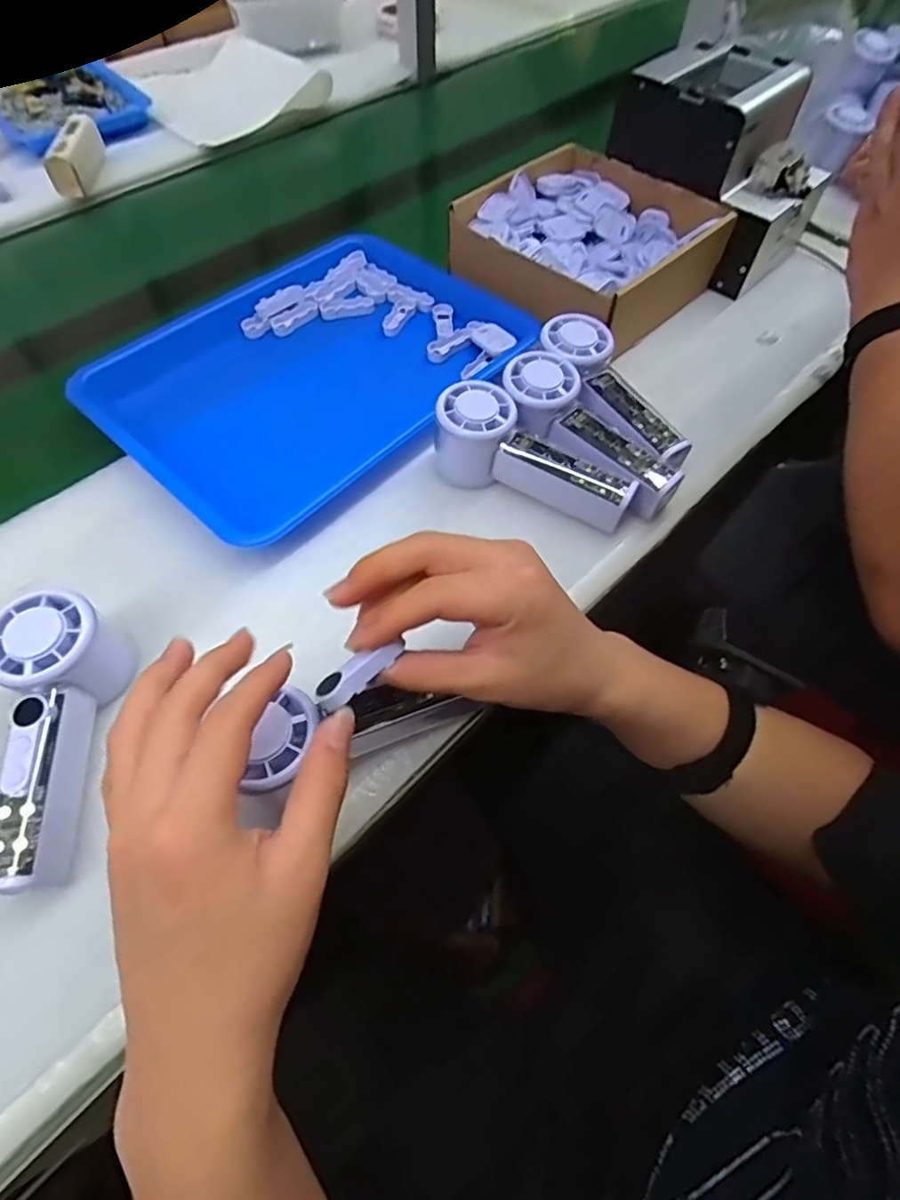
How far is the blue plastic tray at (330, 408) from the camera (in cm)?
50.6
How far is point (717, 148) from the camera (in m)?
0.513
